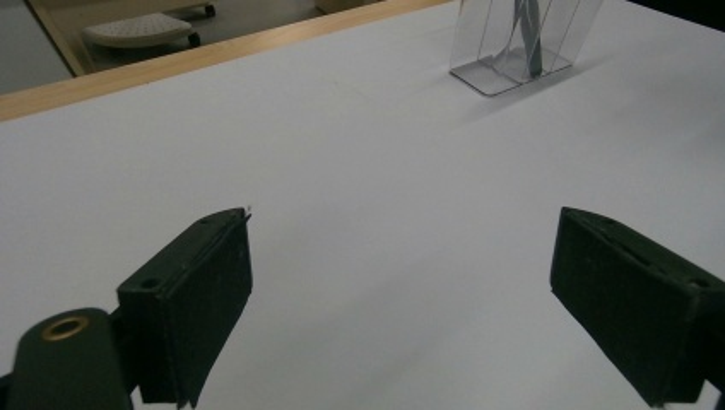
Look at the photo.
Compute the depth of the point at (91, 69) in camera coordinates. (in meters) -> approx. 1.405 meters
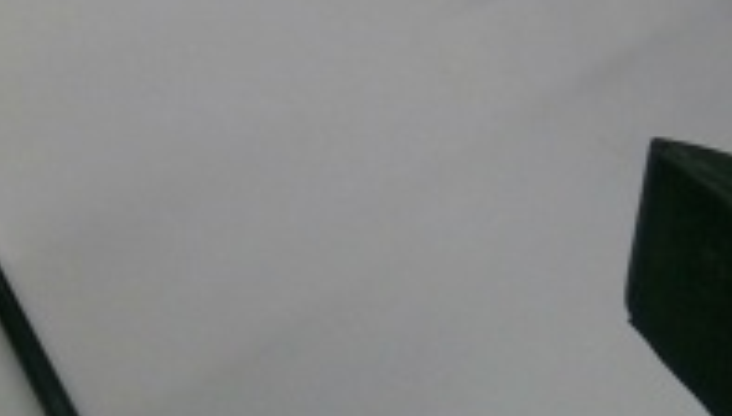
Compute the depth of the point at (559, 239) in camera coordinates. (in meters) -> approx. 0.258 meters
